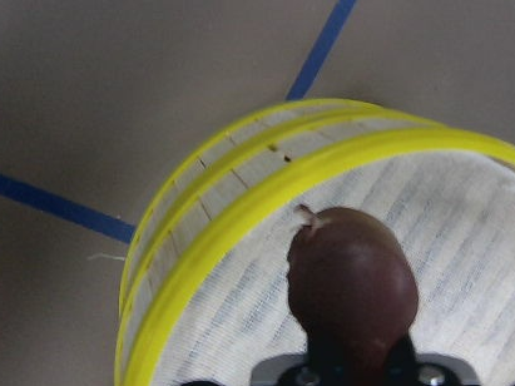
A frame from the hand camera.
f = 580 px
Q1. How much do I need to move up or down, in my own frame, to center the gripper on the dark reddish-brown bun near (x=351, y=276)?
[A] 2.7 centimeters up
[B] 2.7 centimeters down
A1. [A] 2.7 centimeters up

